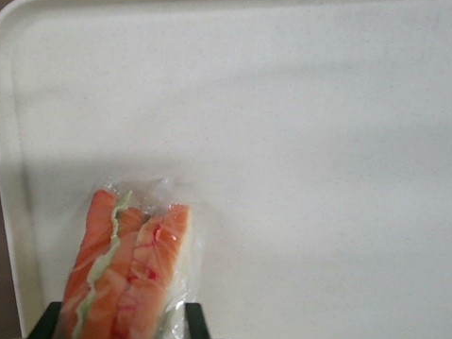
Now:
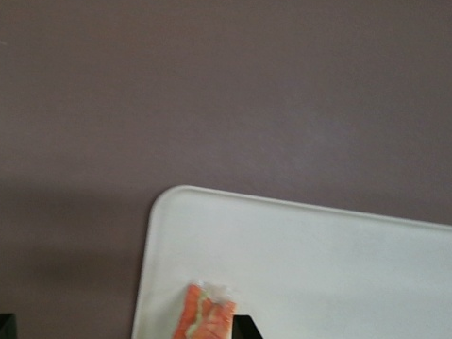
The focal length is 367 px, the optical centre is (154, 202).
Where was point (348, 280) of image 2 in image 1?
[380, 120]
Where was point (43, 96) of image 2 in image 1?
out of view
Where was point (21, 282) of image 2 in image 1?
out of view
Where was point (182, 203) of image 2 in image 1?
[41, 38]
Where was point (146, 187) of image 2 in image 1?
out of view
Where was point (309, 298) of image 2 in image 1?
[315, 169]
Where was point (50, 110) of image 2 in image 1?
out of view
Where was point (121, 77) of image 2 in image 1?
out of view
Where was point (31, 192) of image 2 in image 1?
out of view
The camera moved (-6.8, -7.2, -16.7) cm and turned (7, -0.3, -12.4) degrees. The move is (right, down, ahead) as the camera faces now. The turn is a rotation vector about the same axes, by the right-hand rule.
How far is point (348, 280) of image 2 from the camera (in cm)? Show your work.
In image 1: (380, 120)
Lens distortion: small
Without the rotation = (380, 120) rotated by (-7, 0.3, 12.4) degrees = (387, 215)
Parallax in y = 215 - 280 = -65 px
Pixels from centre = 215 - 202 = 13 px
Depth = (focal length · move down - pixels from centre · move ahead) / parallax = (367 · (-7.2) - 13 · (-16.7)) / (-65) = (-2642.4 - (-217.1)) / (-65) = -2425.3 / (-65) = 37.3 cm
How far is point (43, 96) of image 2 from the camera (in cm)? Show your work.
In image 1: out of view, so can't triangulate
Depth ≈ 35.8 cm
